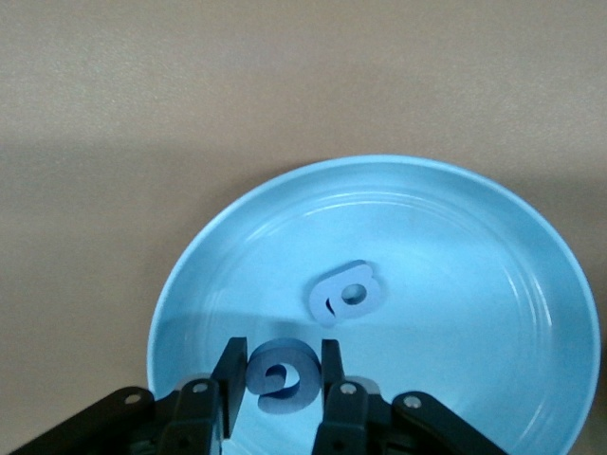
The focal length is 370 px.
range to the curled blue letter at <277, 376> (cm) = 15.0
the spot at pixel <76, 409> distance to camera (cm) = 19.8
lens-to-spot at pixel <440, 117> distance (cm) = 16.1
